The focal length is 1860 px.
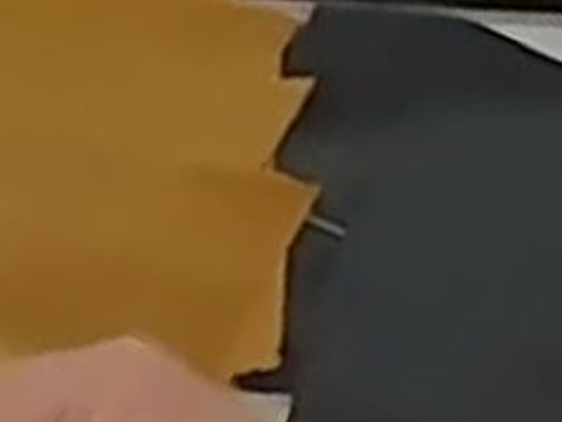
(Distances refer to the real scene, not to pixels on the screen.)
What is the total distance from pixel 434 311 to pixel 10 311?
0.456ft

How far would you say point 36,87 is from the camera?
0.67 m

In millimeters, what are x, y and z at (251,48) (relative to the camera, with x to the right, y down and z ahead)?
(-11, -62, 705)

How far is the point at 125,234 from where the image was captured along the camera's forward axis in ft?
2.05

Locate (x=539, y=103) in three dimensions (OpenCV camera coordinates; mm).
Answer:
(99, -41, 714)

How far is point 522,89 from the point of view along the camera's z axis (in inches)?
28.27

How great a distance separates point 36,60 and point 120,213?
0.08 m

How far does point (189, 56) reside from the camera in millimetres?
688

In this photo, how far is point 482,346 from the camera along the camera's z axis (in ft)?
1.96

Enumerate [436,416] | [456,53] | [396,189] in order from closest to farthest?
[436,416], [396,189], [456,53]

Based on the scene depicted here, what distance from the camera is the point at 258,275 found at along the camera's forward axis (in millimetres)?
617

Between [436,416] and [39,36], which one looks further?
[39,36]

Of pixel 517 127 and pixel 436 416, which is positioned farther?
pixel 517 127

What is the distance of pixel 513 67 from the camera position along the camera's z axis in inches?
28.30

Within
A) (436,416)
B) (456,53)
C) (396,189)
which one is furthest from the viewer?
(456,53)

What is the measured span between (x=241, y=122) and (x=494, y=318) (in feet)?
0.41

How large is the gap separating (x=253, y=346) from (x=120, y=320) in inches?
1.84

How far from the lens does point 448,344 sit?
0.60m

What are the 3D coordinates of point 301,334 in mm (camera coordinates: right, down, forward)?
(6, 40, 599)

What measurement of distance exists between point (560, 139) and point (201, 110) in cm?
13.6

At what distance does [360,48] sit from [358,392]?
0.17 m

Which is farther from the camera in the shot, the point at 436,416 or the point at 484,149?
the point at 484,149

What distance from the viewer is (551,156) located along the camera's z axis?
680 mm
